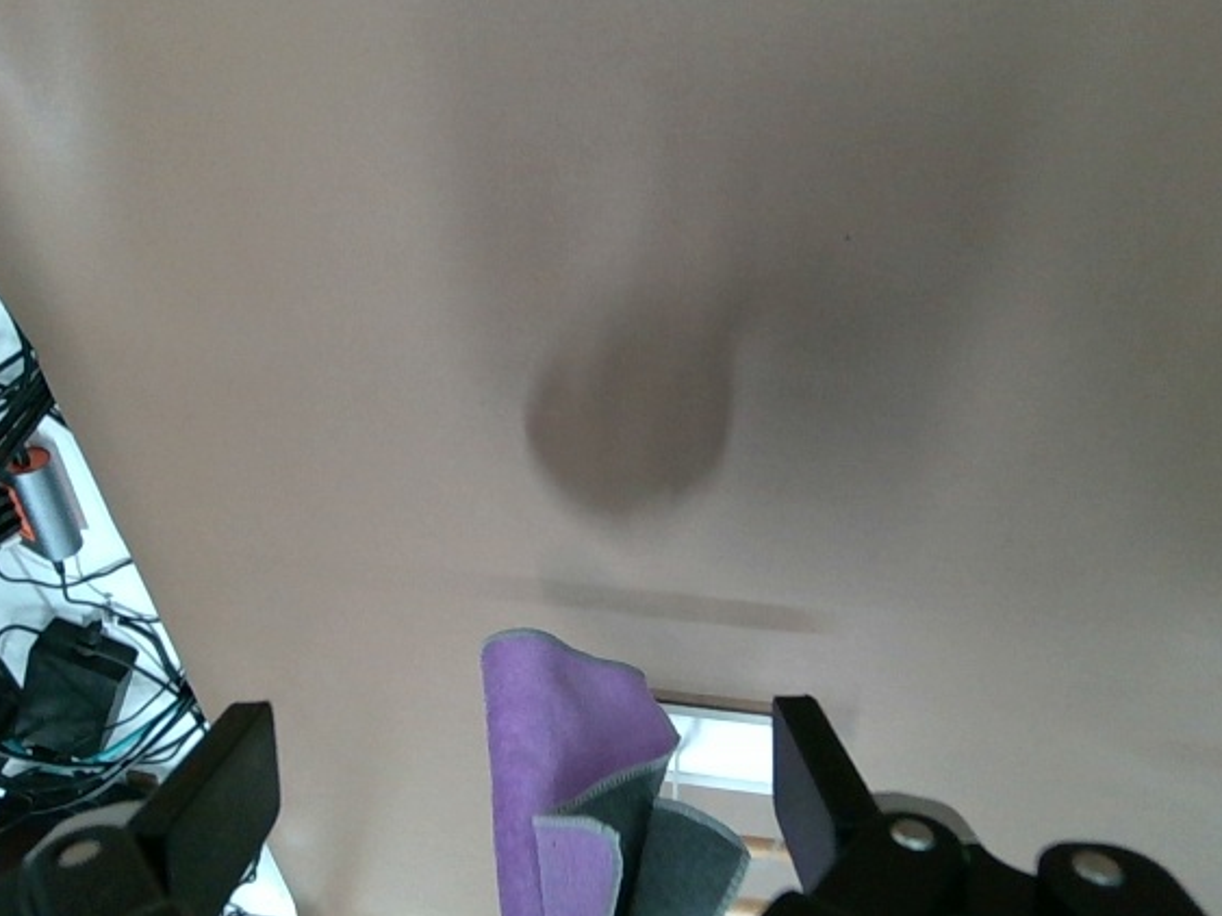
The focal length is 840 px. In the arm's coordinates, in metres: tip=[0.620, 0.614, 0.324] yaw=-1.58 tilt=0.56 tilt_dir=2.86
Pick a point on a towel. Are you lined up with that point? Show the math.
Towel: at (552, 760)
Going straight down, the gripper lands at: (658, 136)
Gap right in the picture ≈ -0.014 m
Gap up in the picture ≈ -0.155 m
Picture right, in the arm's axes = (cos(yaw), sin(yaw)) = (cos(-1.58), sin(-1.58)) = (-0.009, -1.000)
Picture up, in the arm's axes = (-sin(yaw), cos(yaw)) = (1.000, -0.009)
Move = gap right × picture right + gap up × picture up = -0.014 × (-0.009, -1.000) + (-0.155) × (1.000, -0.009) = (-0.155, 0.015) m
New position = tip + move = (0.620, 0.614) + (-0.155, 0.015) = (0.465, 0.629) m
Distance to move = √((-0.155)² + 0.015²) = 0.156 m
Lined up (within 0.02 m)? 0.156 ≥ 0.02, so no
